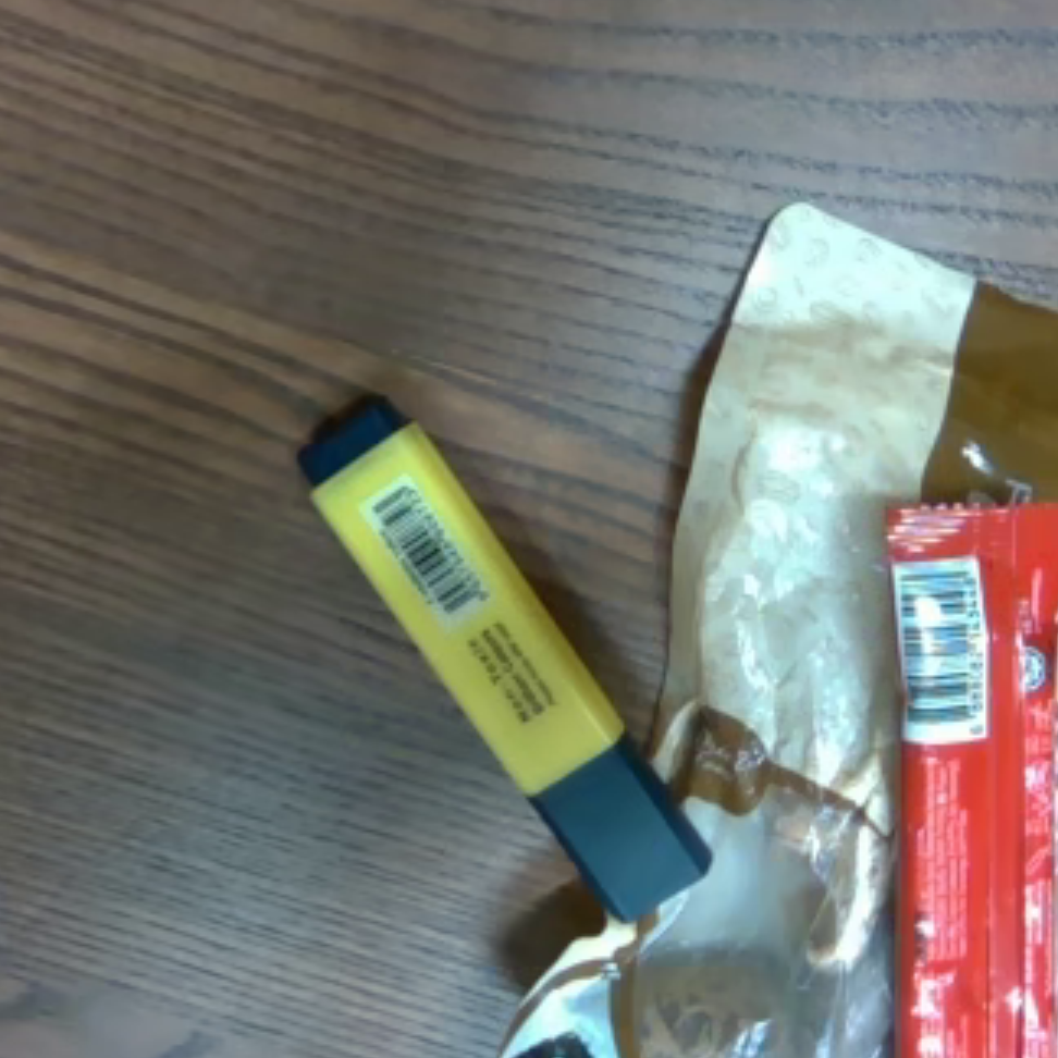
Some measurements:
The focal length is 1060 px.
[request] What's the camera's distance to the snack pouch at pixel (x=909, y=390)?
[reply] Relative to the camera, the snack pouch at pixel (x=909, y=390) sits at a depth of 20.2 cm.
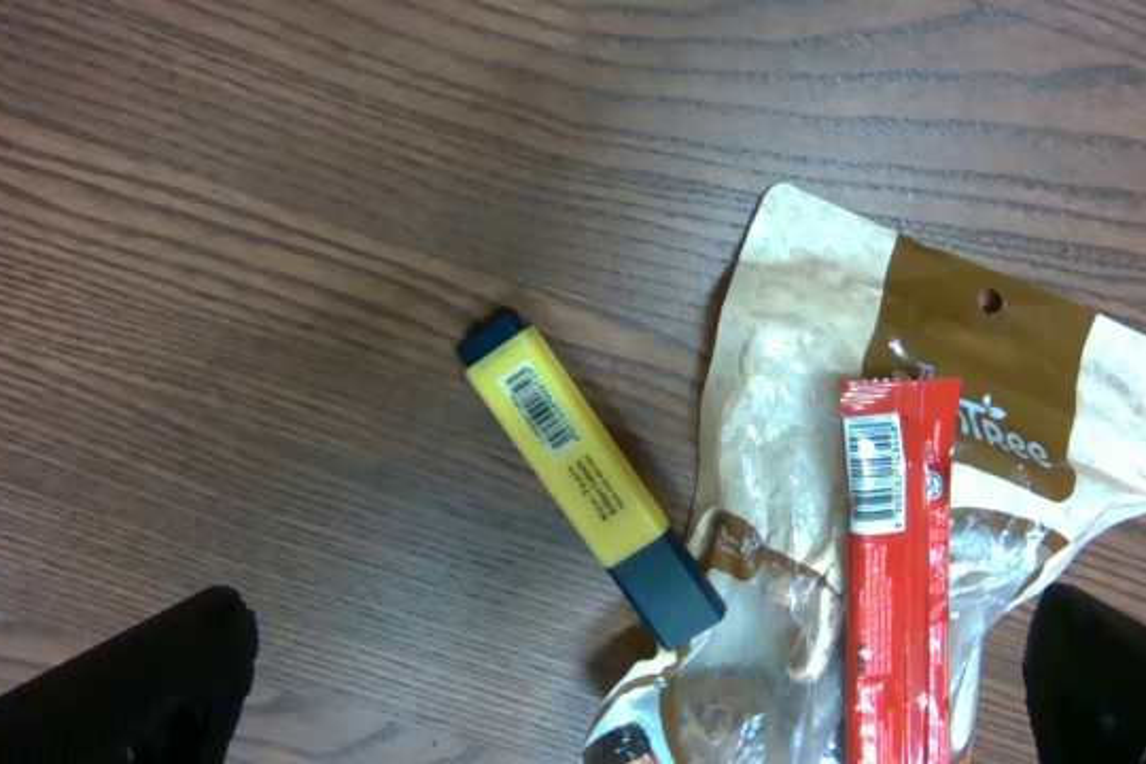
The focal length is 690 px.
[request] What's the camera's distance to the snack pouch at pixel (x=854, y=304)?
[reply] Relative to the camera, the snack pouch at pixel (x=854, y=304) sits at a depth of 20.2 cm.
